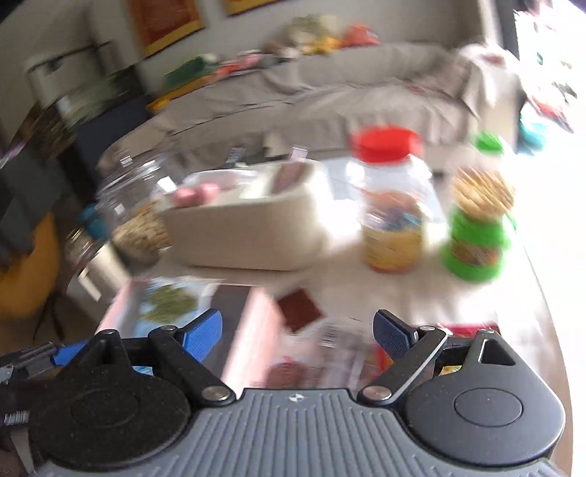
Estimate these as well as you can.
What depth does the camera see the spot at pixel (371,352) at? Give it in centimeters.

23.5 cm

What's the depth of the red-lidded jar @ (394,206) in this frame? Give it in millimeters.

253 mm

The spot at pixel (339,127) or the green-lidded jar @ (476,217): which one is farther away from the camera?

the spot at pixel (339,127)

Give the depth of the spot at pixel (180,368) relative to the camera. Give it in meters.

0.065 m

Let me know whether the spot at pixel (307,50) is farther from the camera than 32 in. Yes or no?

yes

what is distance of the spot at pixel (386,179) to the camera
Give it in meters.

0.240 m

